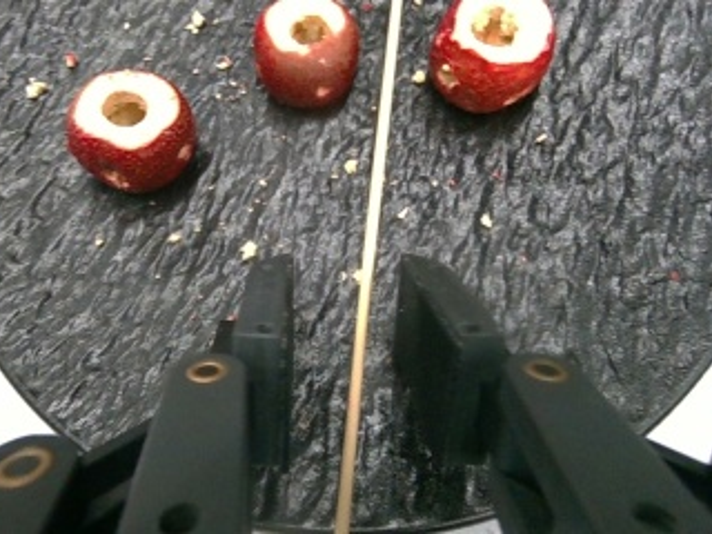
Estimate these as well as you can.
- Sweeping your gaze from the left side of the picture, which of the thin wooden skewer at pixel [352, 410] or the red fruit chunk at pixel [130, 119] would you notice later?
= the thin wooden skewer
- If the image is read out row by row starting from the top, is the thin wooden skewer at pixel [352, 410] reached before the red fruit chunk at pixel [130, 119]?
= no
